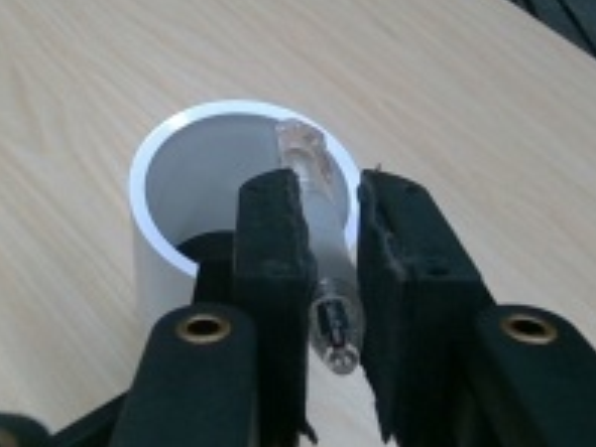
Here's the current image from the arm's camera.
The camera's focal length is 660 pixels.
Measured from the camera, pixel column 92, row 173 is 0.344 meters away.
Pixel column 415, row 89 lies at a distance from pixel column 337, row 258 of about 0.353 meters.
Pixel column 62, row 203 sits 0.330 meters from the camera.
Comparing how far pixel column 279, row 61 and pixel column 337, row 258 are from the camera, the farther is pixel column 279, row 61.
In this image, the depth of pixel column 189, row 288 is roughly 0.221 meters.
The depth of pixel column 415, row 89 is 0.429 meters.
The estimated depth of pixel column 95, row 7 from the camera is 0.419 meters.
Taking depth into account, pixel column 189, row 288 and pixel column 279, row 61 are 0.237 meters apart.
